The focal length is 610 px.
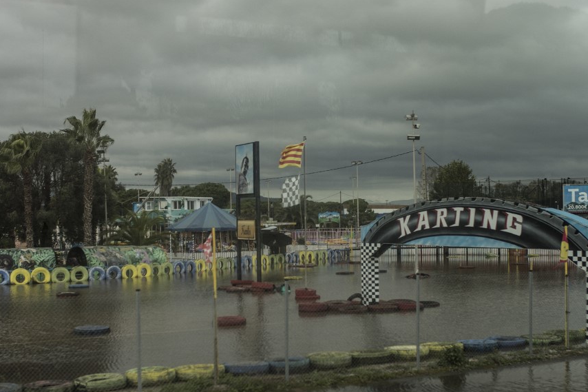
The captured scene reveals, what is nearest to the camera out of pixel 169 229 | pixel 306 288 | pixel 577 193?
pixel 306 288

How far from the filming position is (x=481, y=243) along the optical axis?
1681cm

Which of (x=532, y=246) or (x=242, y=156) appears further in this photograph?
(x=242, y=156)

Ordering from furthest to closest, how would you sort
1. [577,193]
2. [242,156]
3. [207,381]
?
[577,193] > [242,156] > [207,381]

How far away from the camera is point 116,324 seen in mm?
18382

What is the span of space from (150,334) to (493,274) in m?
23.5

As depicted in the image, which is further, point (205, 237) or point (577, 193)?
point (205, 237)

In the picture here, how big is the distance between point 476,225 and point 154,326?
32.0 ft

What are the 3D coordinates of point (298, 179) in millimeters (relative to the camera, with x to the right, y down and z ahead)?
(242, -900, 33139)

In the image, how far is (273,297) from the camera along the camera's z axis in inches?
1007

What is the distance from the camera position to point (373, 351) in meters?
12.6

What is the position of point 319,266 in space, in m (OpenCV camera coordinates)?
(1.83, 4.99, 43.00)

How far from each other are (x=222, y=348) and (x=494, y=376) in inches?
249

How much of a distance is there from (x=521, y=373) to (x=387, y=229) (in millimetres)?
8795

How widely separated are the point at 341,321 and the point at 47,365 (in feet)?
29.0

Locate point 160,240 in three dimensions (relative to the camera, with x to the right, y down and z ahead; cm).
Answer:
(-1061, 355, 4783)

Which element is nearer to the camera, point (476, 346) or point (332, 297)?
point (476, 346)

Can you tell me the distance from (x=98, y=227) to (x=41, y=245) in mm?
12931

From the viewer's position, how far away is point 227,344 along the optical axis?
49.5ft

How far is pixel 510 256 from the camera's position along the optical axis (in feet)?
148

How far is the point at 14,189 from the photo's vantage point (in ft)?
145

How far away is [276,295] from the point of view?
86.7 feet

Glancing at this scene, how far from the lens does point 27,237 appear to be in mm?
42830
